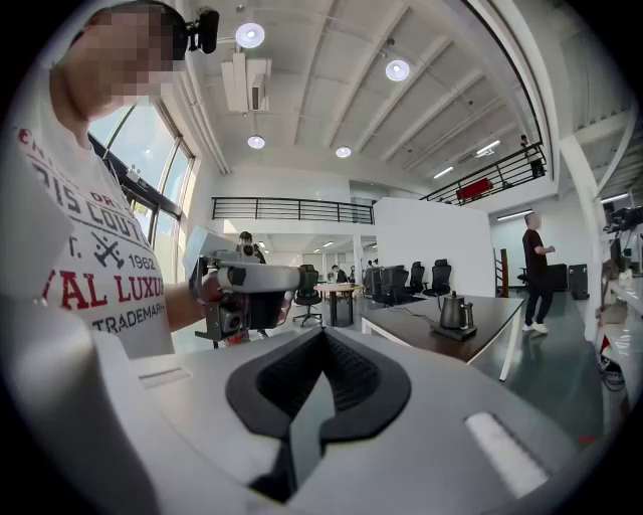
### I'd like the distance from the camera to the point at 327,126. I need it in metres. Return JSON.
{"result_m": 4.180}

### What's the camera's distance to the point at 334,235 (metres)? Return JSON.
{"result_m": 5.191}

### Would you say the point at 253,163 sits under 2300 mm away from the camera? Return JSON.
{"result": false}

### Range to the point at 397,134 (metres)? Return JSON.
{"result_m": 4.406}

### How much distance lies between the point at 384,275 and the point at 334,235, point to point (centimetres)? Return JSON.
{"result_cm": 215.3}

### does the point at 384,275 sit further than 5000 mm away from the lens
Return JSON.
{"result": false}

